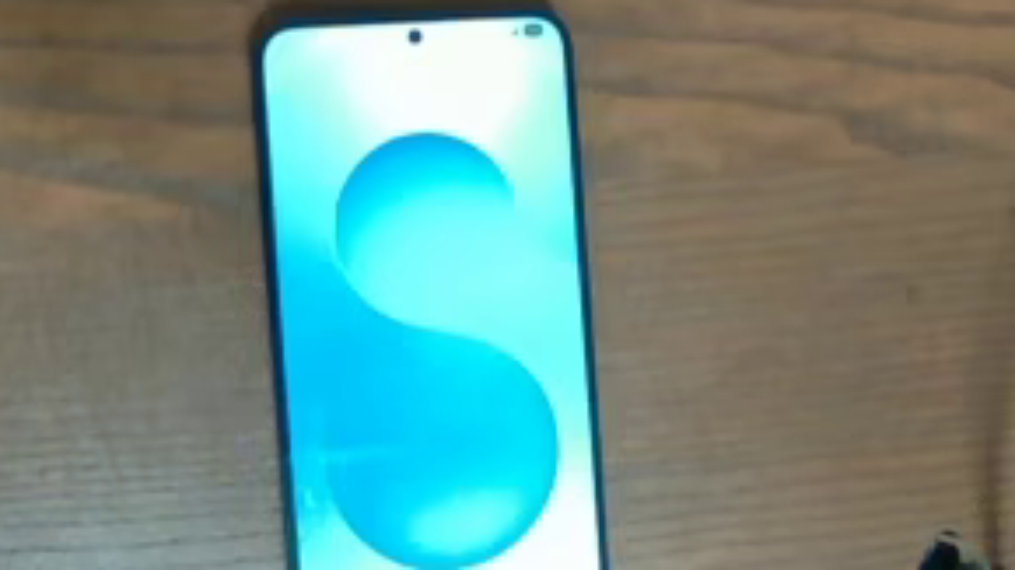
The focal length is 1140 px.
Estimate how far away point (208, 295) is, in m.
0.27
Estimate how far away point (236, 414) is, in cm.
26.8
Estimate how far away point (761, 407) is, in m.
0.29
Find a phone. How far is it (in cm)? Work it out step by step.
Location: (414, 85)
Edge pixels: (273, 353), (591, 330)
Span in pixels = sqrt((591 - 273)**2 + (353 - 330)**2) = 319 px
Actual span ~ 7.5 cm
Distance = focal length * actual span / span in pixels = 1140 * 7.5 / 319 = 26.8 cm
